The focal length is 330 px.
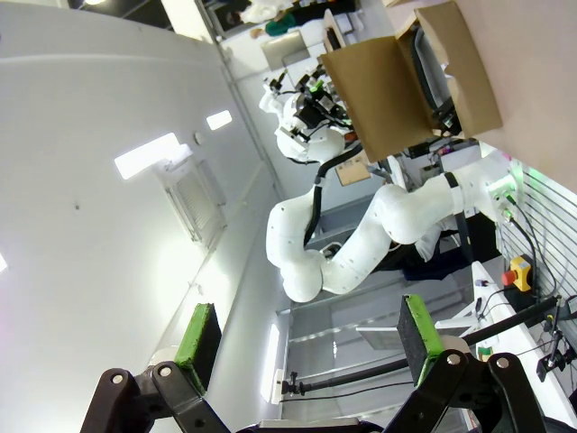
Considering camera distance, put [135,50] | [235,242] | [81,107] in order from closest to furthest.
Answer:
[81,107], [135,50], [235,242]

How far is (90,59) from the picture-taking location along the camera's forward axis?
2120 millimetres

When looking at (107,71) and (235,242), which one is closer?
(107,71)

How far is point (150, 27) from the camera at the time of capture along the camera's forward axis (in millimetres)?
3238

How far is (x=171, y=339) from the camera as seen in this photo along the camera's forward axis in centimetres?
221.8

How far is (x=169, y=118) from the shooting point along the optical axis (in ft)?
10.362

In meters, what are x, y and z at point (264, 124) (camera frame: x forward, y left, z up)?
(5.867, 0.433, 1.860)

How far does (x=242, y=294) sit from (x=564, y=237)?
3252mm

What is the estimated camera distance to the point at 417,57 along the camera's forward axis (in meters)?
0.536

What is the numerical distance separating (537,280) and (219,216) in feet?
10.174

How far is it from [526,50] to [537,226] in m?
0.541

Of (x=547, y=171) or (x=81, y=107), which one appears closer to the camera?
(x=547, y=171)

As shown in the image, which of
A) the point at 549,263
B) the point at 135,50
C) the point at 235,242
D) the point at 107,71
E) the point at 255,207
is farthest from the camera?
the point at 255,207

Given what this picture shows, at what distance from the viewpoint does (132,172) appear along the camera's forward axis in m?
2.350

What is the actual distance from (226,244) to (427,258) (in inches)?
82.18

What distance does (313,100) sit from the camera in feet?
2.290

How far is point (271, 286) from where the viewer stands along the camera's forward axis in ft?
14.215

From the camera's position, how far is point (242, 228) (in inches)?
159.17

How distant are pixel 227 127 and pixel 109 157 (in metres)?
2.715

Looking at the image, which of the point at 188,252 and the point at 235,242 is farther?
the point at 235,242

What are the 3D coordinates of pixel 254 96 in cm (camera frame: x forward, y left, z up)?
(571.2, 61.4, 238.5)

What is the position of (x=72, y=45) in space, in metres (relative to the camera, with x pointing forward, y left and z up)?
(1.920, 1.716, 1.435)

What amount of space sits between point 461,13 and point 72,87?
8.122 ft
